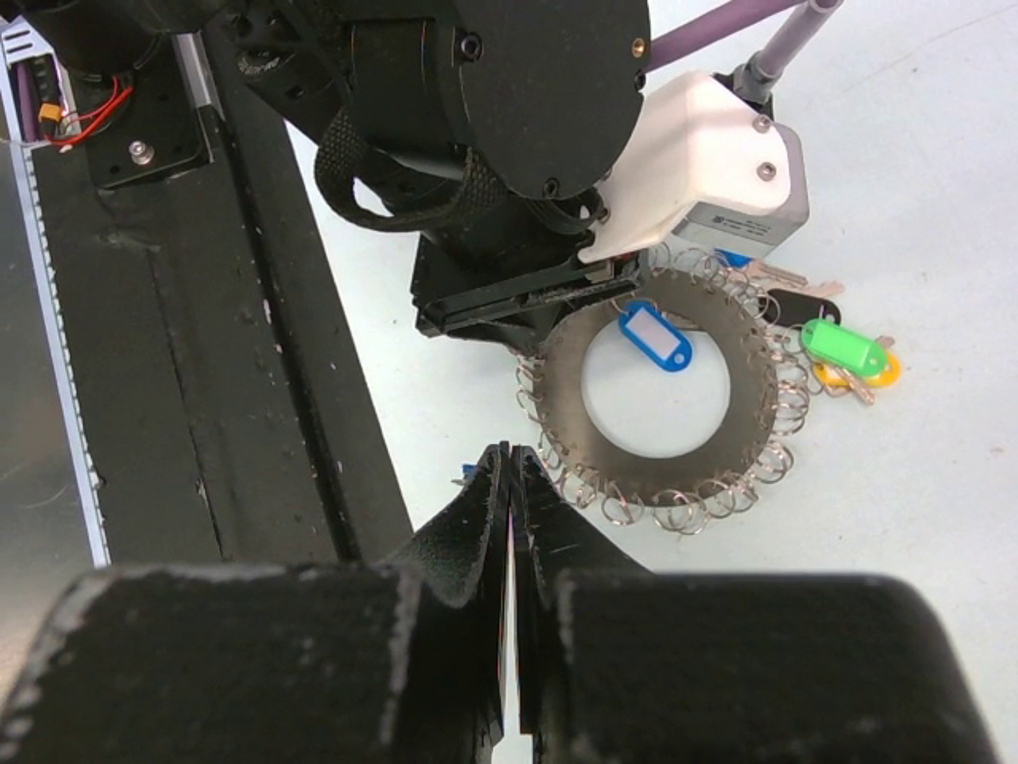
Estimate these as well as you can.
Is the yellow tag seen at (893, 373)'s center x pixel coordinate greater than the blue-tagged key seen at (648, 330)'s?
yes

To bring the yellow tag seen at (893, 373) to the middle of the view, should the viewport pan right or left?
right

